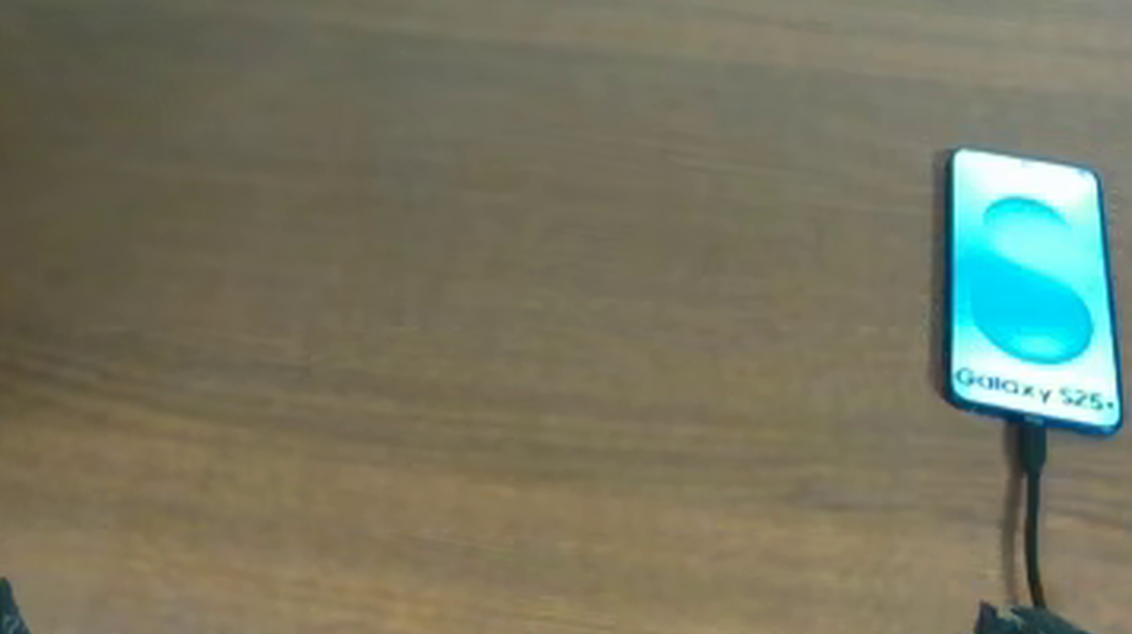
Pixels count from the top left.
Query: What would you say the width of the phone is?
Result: 0.077 m.
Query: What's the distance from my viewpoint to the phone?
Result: 0.465 m.
